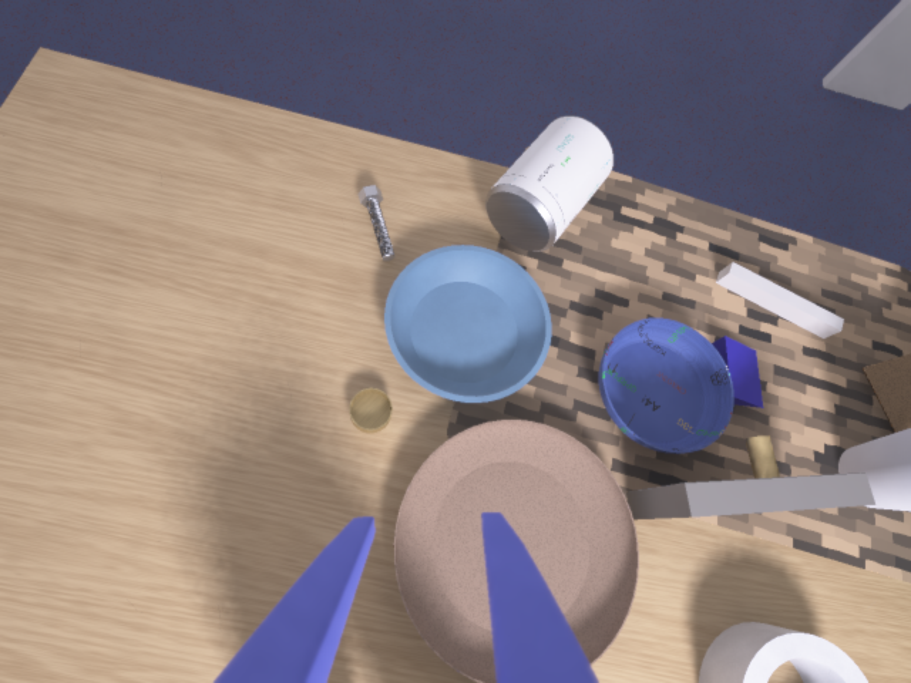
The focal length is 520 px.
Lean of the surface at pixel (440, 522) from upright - 88°
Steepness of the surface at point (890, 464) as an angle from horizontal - 83°
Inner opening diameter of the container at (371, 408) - 1.2 inches
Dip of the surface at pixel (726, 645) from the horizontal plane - 90°
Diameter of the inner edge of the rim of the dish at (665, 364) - 4.4 inches
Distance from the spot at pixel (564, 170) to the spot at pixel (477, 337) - 6.3 inches
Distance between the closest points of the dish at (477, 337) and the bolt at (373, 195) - 1.0 inches
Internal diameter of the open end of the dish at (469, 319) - 5.2 inches
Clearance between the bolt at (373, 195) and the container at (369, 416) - 4.7 inches
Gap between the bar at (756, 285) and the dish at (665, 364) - 3.4 inches
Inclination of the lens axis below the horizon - 68°
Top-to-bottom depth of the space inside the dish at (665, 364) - 1.0 inches
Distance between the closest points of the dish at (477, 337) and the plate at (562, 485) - 0.6 inches
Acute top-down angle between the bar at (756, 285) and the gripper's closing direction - 29°
